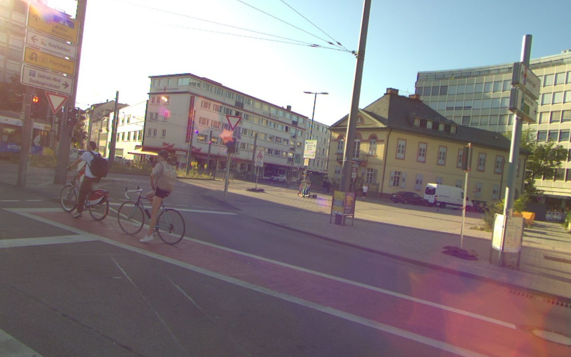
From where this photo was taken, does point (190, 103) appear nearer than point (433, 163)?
No

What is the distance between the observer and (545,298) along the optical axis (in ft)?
26.7

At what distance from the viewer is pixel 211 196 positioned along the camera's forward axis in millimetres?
22109

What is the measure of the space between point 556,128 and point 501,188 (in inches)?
927

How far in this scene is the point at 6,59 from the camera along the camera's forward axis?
47.2m

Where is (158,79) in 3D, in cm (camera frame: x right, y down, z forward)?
(-2295, -1704, 6833)

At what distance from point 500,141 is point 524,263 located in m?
56.6

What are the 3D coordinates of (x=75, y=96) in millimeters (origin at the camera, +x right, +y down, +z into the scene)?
(-9035, -3406, 16123)

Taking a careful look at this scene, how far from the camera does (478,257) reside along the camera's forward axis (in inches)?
447

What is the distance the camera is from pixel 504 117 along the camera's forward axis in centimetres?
7856

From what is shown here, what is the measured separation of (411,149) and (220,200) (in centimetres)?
3868

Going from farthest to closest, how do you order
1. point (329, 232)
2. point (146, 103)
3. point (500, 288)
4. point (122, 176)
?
point (146, 103) > point (122, 176) > point (329, 232) > point (500, 288)

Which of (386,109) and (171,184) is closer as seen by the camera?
(171,184)

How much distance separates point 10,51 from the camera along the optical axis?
47459 mm

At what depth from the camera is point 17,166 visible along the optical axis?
22.0 meters

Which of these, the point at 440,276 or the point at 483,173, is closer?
the point at 440,276

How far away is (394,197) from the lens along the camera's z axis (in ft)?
141

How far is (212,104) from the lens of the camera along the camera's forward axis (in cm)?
6915

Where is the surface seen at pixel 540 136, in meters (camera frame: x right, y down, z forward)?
(45.55, -7.26, 73.65)

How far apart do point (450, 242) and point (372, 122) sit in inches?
1621

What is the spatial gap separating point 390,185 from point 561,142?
3823 centimetres

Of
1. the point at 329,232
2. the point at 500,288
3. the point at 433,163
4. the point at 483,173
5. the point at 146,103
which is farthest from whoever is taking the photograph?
the point at 146,103

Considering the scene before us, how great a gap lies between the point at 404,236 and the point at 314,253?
6247 mm
